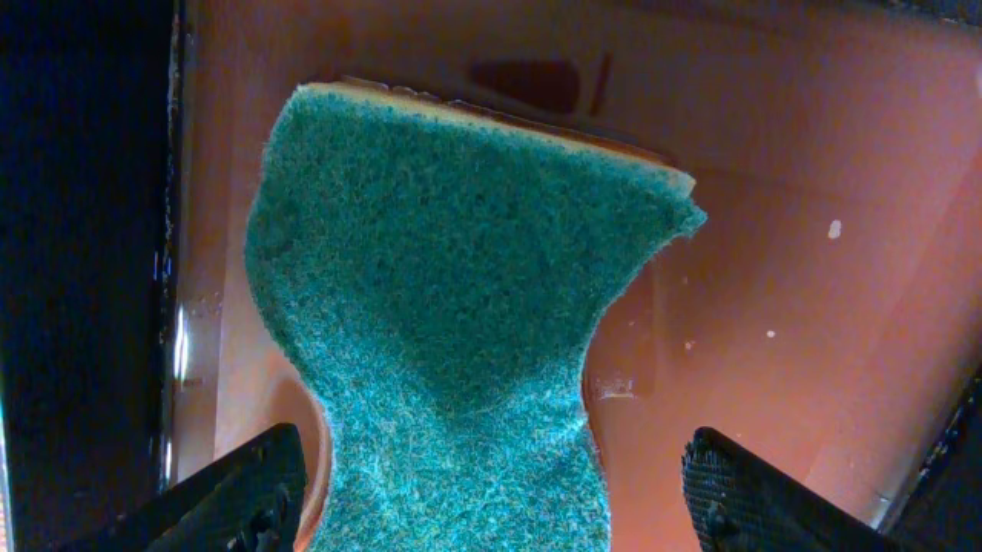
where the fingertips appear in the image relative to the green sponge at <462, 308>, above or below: Below
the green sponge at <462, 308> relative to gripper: Left: 0.5 cm, up: 2.6 cm, forward: 1.0 cm
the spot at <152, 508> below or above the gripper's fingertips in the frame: Below
